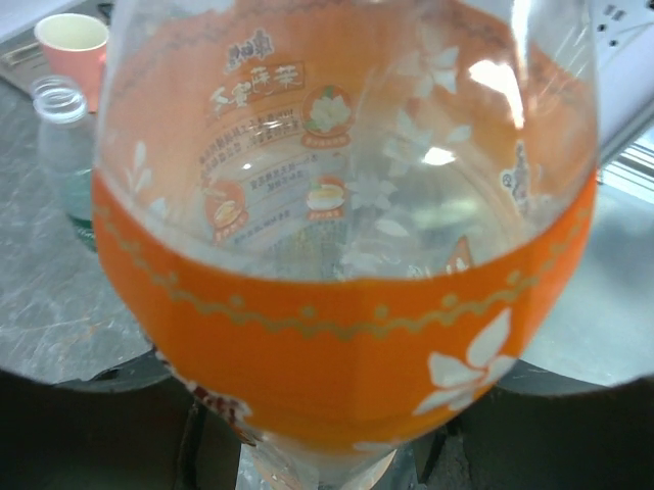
[request] Find the distance between point (18, 82) and the camera.
A) 34.8 in
B) 22.5 in
C) 83.3 in
D) 53.8 in
[reply] B
[request] Find the distance between point (53, 20) and the camera.
A) 3.8 in
B) 6.6 in
C) 11.5 in
D) 20.0 in
[reply] D
[request] Find the distance between point (18, 270) and the camera.
A) 16.9 in
B) 4.5 in
C) 8.7 in
D) 32.8 in
[reply] A
[request] Find the distance between point (90, 153) and the camera.
A) 12.5 in
B) 6.9 in
[reply] A
[request] Find the distance between point (101, 314) and the camera.
A) 16.7 in
B) 10.5 in
[reply] A
[request] Find the distance between point (10, 362) and the camera.
A) 15.0 in
B) 32.3 in
[reply] A
